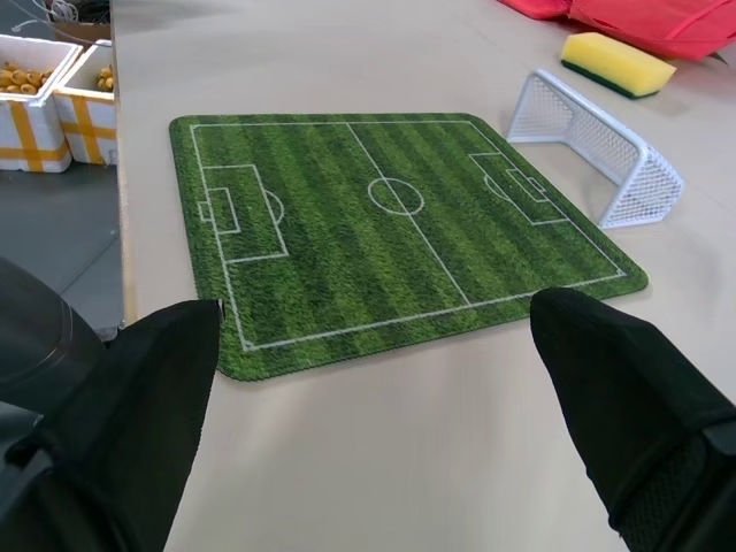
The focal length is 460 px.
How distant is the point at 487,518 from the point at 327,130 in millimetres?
239

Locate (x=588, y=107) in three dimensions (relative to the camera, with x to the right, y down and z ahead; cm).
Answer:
(13.4, -9.7, 26.4)

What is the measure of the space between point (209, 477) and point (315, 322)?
69 mm

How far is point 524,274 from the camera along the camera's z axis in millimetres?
226

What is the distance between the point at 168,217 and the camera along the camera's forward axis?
212mm

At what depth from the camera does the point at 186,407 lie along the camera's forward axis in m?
0.080

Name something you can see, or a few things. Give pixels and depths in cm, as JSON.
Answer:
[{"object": "goal", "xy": [595, 143], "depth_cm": 32.7}, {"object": "mat", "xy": [380, 219], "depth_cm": 23.8}]

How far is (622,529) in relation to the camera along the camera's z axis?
7.2 cm

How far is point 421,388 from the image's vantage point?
16.9 centimetres

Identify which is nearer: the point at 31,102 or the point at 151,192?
the point at 151,192

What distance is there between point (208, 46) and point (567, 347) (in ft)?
1.236

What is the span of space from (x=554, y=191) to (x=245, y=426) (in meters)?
0.241

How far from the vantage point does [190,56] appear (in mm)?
343

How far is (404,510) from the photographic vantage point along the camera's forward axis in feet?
0.449

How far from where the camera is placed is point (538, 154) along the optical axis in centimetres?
32.7

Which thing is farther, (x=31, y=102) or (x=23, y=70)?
(x=23, y=70)

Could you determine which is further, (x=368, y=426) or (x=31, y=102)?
(x=31, y=102)

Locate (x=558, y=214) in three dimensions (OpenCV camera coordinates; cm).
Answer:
(12.0, -3.5, 27.2)
